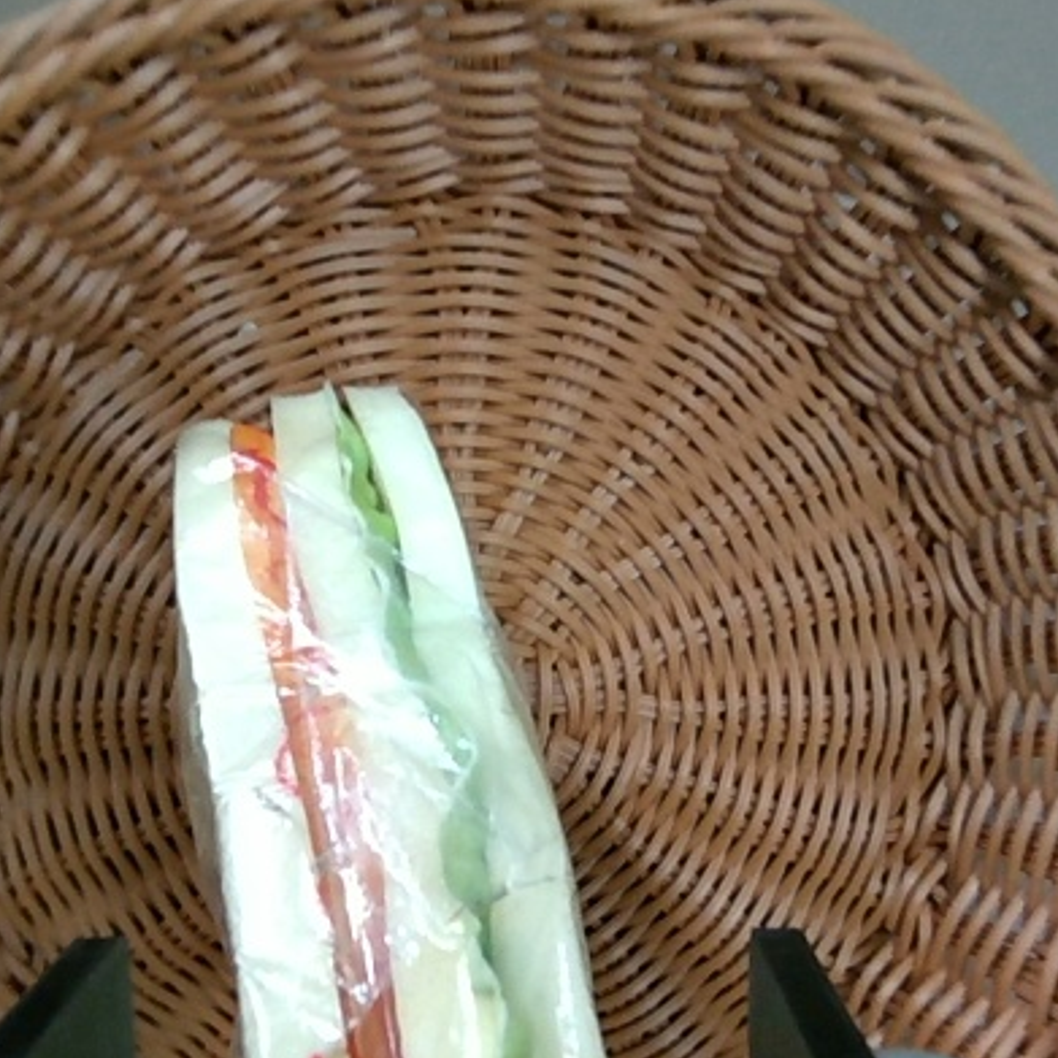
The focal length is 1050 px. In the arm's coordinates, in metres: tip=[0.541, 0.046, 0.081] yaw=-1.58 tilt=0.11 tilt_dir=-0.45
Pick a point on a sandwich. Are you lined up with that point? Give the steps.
Sandwich: pixel (382, 821)
Going straight down, the gripper lands at: (433, 900)
Offset right in the picture ≈ -0.007 m
Offset up in the picture ≈ 0.017 m
Picture right, in the arm's axes = (cos(yaw), sin(yaw)) = (cos(-1.58), sin(-1.58)) = (-0.009, -1.000)
Picture up, in the arm's axes = (-sin(yaw), cos(yaw)) = (1.000, -0.009)
Move = offset right × picture right + offset up × picture up = -0.007 × (-0.009, -1.000) + 0.017 × (1.000, -0.009) = (0.017, 0.007) m
New position = tip + move = (0.541, 0.046) + (0.017, 0.007) = (0.558, 0.053) m
Length of the move = √(0.017² + 0.007²) = 0.018 m
Lined up (within 0.02 m)? 0.018 < 0.02, so yes
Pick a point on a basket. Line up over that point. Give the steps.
Basket: pixel (856, 442)
Going straight down, the gripper lands at: (433, 900)
Offset right in the picture ≈ 0.094 m
Offset up in the picture ≈ 0.074 m
Picture right, in the arm's axes = (cos(yaw), sin(yaw)) = (cos(-1.58), sin(-1.58)) = (-0.009, -1.000)
Picture up, in the arm's axes = (-sin(yaw), cos(yaw)) = (1.000, -0.009)
Move = offset right × picture right + offset up × picture up = 0.094 × (-0.009, -1.000) + 0.074 × (1.000, -0.009) = (0.073, -0.095) m
New position = tip + move = (0.541, 0.046) + (0.073, -0.095) = (0.614, -0.049) m
Length of the move = √(0.073² + (-0.095)²) = 0.120 m
Lined up to begin with (within 0.02 m)? 0.120 ≥ 0.02, so no
